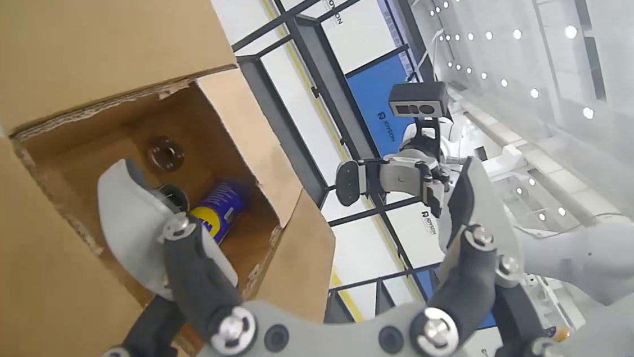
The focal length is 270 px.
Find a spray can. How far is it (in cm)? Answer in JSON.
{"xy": [219, 210], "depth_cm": 40.4}
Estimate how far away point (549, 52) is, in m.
4.415
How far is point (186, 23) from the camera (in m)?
0.319
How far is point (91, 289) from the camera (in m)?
0.156
